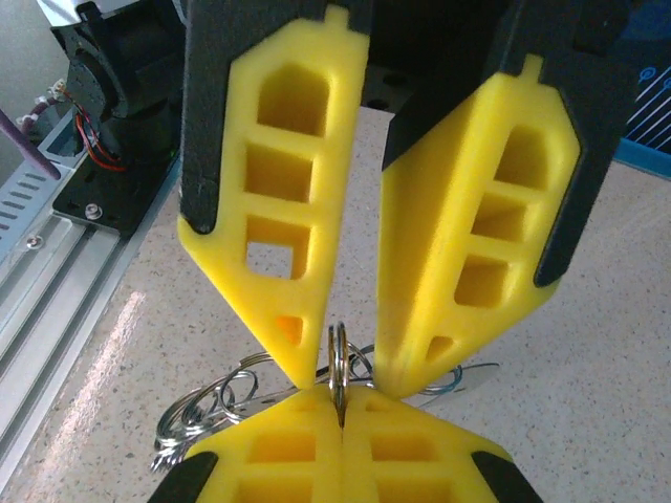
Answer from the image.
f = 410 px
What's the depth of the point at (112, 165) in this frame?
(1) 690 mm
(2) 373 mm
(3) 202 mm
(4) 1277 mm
(2) 373 mm
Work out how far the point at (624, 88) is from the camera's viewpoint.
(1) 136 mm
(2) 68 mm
(2) 68 mm
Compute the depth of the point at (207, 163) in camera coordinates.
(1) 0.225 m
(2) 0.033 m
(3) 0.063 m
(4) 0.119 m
(3) 0.063 m
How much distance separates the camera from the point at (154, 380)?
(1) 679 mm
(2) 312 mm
(2) 312 mm
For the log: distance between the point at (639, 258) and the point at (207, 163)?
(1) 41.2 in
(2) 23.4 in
(2) 23.4 in
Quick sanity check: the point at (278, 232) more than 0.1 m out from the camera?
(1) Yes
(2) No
(2) No
